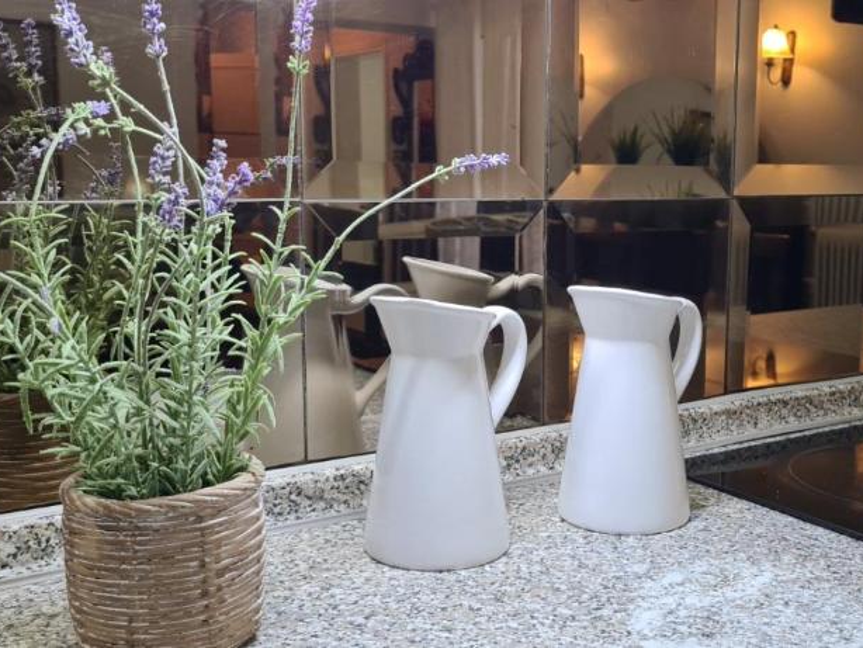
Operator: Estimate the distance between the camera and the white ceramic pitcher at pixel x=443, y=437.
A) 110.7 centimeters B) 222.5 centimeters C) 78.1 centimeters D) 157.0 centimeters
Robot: A
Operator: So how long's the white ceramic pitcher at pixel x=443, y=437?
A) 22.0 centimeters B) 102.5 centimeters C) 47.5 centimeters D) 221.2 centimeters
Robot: A
